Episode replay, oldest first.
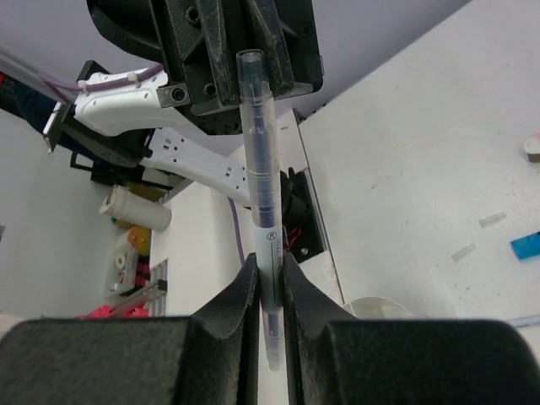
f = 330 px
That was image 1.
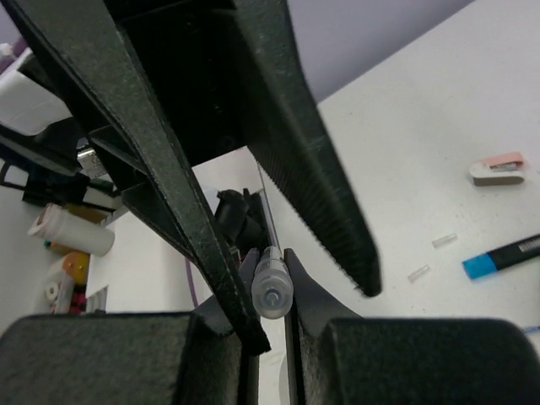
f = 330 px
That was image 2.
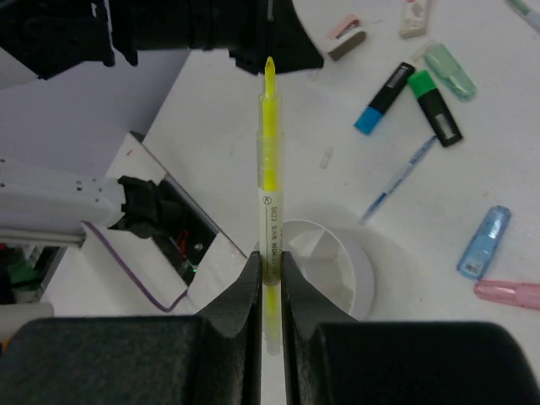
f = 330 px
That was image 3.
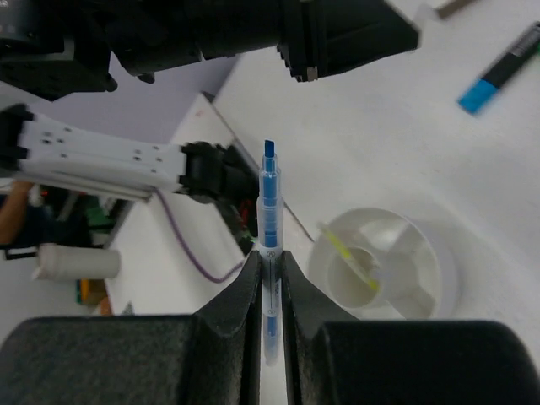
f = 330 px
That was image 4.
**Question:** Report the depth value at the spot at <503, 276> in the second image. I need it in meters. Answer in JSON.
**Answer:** {"estimate_m": 0.421}

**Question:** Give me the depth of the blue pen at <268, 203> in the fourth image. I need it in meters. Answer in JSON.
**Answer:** {"estimate_m": 0.124}

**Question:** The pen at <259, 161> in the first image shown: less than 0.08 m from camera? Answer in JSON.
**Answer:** {"estimate": false}

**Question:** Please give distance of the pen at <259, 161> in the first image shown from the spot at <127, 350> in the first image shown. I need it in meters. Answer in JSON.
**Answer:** {"estimate_m": 0.087}

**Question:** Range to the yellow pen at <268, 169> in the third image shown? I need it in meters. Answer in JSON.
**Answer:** {"estimate_m": 0.120}

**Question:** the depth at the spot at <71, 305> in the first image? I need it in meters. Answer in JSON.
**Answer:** {"estimate_m": 2.263}

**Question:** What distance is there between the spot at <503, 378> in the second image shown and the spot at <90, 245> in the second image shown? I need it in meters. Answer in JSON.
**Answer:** {"estimate_m": 1.021}

